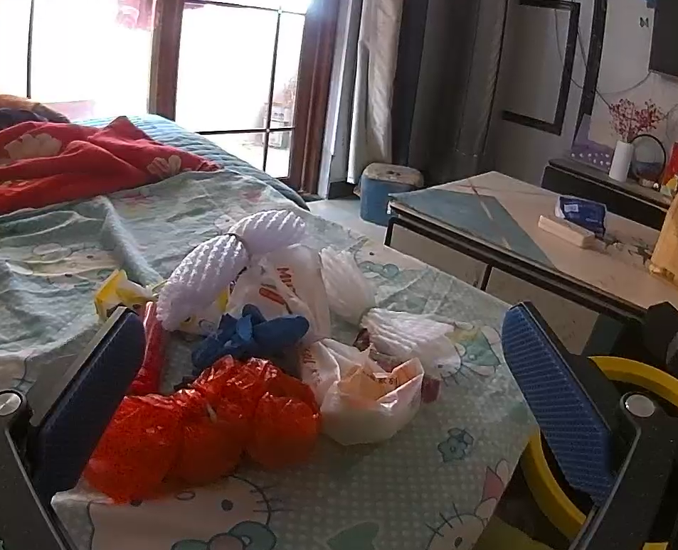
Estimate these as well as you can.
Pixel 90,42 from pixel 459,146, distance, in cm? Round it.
About 202 centimetres
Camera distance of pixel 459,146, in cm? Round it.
About 242 centimetres
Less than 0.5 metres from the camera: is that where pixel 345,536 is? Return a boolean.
True
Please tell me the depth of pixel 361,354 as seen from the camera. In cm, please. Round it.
About 28 centimetres
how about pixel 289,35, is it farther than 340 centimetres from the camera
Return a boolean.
False
